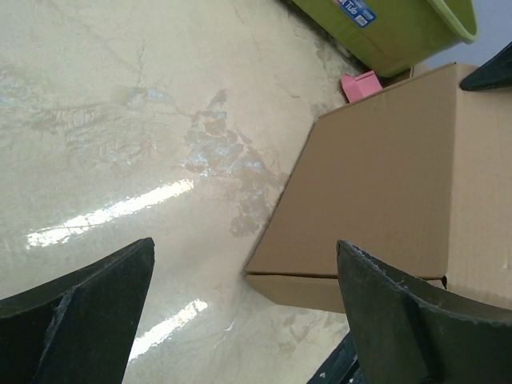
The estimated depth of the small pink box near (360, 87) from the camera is 51.1 centimeters.
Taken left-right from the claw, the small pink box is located 17.5 centimeters right.
